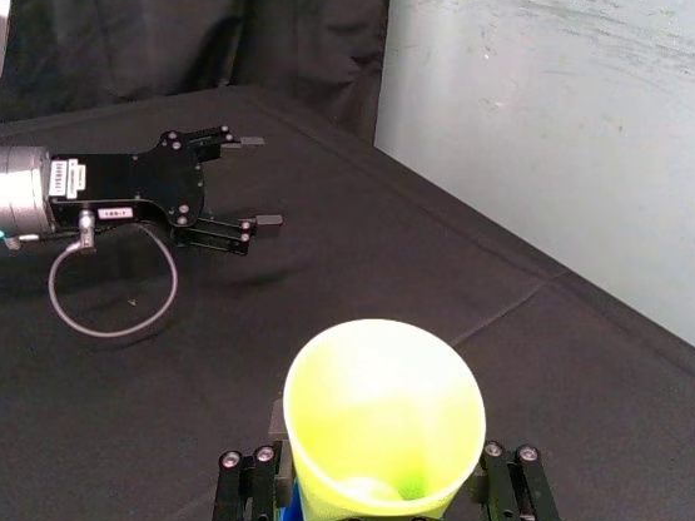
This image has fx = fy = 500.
Prompt: How far away does the point at (x=428, y=259) sit from the point where this was shot?
A) 97.5 cm
B) 140.2 cm
C) 67.8 cm
D) 47.1 cm
Response: D

Prompt: How far back from the lens is the point at (x=336, y=170)?
A) 124.1 cm
B) 59.6 cm
Response: B

Prompt: The point at (x=546, y=53) and the point at (x=537, y=328): which is further from the camera?
A) the point at (x=546, y=53)
B) the point at (x=537, y=328)
Response: A

Prompt: Is the point at (x=507, y=234) set back farther from the camera than the point at (x=237, y=48)?
A) Yes
B) No
Response: B

